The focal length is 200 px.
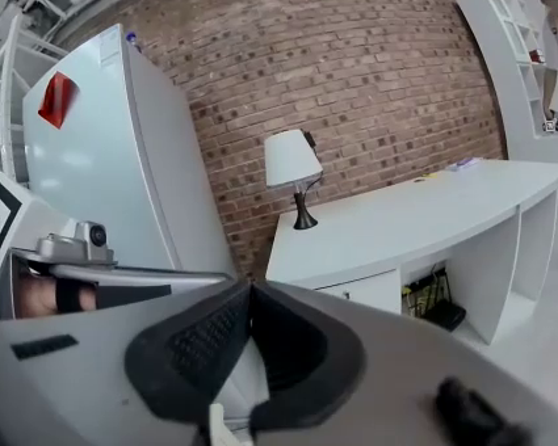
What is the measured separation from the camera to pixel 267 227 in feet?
3.588

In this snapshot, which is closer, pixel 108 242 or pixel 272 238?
pixel 108 242

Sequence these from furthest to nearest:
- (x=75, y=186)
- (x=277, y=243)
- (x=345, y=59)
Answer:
1. (x=345, y=59)
2. (x=277, y=243)
3. (x=75, y=186)

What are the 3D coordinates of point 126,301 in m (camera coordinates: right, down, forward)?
(-0.080, 0.046, 0.088)

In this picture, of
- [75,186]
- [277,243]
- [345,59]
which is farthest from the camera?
[345,59]

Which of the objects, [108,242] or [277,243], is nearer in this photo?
[108,242]

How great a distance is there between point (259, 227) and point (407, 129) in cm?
102.5

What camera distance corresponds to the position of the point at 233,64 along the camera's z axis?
83.1cm

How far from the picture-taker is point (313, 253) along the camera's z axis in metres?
0.579

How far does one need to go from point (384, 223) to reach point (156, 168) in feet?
2.341

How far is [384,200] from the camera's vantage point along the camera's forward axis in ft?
2.751

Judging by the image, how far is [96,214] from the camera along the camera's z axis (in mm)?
410

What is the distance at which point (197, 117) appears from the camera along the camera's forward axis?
904 mm

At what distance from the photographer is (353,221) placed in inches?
28.52

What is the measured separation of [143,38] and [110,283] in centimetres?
151.0

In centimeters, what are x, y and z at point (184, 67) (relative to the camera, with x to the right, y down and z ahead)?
(-51.6, -85.8, 81.3)

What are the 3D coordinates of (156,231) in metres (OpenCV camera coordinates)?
(-0.296, 0.030, 0.436)

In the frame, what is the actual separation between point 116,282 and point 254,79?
110.6cm

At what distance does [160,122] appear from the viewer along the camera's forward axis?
0.523 m

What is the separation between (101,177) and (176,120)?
0.410m

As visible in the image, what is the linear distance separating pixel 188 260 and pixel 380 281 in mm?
546

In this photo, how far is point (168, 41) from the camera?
749 millimetres
